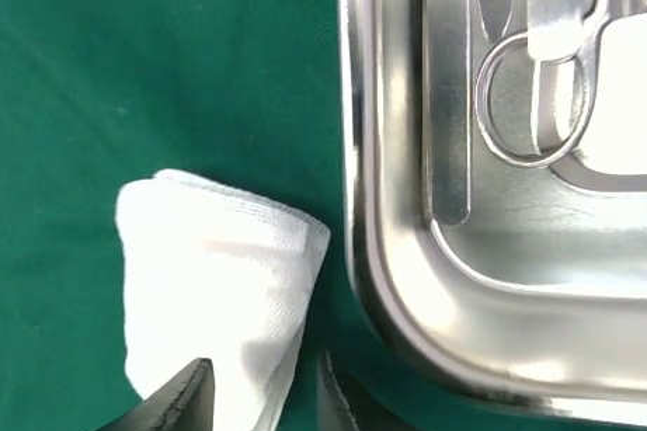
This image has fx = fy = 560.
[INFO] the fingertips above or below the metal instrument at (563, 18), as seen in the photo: Below
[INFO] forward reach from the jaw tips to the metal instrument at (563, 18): 1.4in
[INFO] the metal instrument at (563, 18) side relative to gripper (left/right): Right
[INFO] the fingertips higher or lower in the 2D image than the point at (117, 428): Higher
